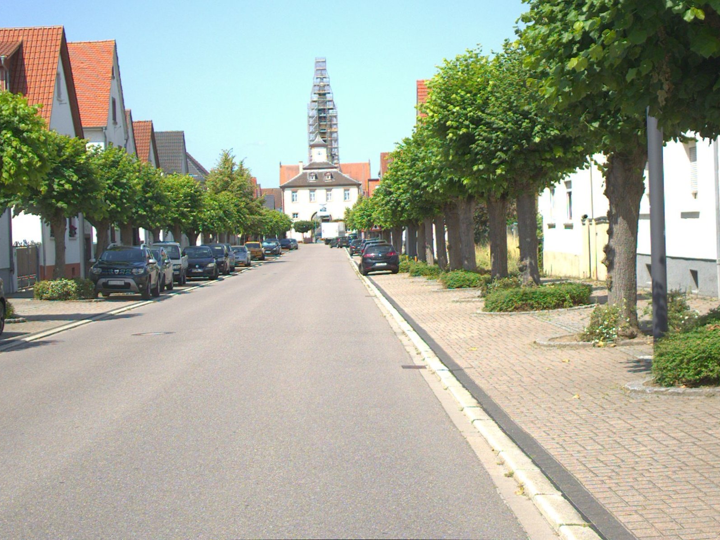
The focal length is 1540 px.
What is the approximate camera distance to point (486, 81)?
28.7m

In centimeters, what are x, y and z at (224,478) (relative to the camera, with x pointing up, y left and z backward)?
(-131, 86, -976)

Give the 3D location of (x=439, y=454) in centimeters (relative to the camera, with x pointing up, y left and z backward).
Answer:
(-131, -57, -1108)

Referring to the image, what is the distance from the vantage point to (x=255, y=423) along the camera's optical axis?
41.7ft

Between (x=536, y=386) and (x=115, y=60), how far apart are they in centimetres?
6489

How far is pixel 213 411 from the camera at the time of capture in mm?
13750

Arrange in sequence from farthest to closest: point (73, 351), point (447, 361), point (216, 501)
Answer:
1. point (73, 351)
2. point (447, 361)
3. point (216, 501)

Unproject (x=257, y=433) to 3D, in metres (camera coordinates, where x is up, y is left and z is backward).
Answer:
(-1.28, 0.81, -12.17)

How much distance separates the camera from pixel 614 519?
8.22 m

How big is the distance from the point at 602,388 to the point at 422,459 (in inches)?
178

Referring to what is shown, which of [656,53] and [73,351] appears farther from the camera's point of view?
[73,351]

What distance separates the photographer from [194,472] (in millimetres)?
10122

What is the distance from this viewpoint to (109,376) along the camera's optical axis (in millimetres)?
17684

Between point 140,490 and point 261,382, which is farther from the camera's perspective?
point 261,382

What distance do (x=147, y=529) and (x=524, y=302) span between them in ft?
68.8

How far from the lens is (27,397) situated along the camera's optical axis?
51.5 feet

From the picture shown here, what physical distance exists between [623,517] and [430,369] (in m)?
9.82

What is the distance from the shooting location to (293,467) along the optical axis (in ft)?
34.0

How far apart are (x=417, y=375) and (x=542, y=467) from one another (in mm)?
7117

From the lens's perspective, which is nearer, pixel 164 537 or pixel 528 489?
pixel 164 537

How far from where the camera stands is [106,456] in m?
10.9

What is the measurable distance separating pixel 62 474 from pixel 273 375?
7.22 meters

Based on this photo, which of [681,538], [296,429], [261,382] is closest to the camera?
[681,538]
